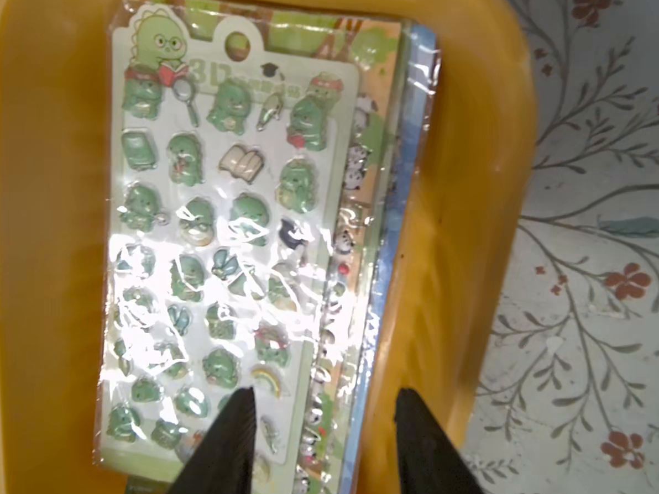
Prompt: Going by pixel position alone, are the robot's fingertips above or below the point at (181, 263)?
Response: below

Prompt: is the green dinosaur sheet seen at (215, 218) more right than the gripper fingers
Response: nope

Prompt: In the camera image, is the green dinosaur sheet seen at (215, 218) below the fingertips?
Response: nope

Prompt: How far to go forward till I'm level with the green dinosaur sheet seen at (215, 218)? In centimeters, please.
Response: 5.9

